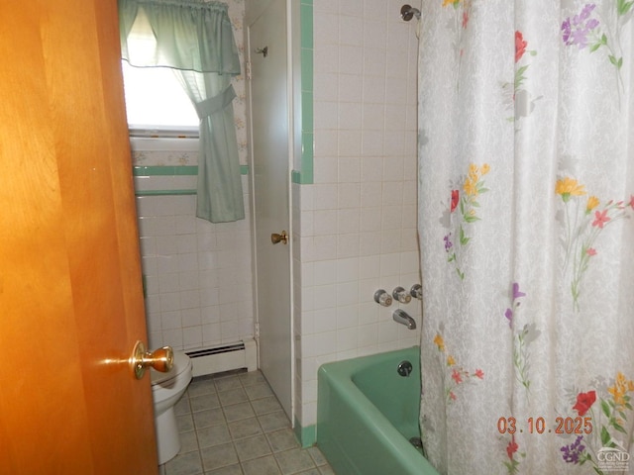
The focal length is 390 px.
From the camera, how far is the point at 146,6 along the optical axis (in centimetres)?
197

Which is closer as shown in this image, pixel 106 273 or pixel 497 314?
pixel 106 273

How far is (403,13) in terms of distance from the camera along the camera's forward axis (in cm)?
154

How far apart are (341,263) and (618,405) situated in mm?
1111

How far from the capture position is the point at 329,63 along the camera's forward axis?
1.59 m

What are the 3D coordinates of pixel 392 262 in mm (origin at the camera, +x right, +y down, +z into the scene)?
(360, 120, 1861)

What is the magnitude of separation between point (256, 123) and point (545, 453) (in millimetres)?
1913

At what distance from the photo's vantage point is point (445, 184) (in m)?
1.04

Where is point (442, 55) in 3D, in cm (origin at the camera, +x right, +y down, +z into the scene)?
(32, -46, 100)

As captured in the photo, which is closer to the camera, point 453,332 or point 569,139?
point 569,139

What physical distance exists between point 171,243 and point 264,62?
3.73ft

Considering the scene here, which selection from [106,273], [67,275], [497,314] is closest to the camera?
[67,275]

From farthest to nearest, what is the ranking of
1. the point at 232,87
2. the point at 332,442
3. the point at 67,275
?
the point at 232,87 → the point at 332,442 → the point at 67,275

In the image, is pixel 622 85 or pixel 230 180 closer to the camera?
pixel 622 85

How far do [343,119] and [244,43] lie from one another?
1.02 m

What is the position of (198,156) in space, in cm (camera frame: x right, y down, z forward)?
(-66, -45, 220)

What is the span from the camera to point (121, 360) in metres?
0.72

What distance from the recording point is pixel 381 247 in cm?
183

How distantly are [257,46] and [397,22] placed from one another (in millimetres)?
769

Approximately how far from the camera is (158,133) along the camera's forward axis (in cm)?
221

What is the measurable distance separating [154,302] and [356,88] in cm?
166

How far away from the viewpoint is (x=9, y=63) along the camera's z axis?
0.43m

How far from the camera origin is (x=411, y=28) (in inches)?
66.4
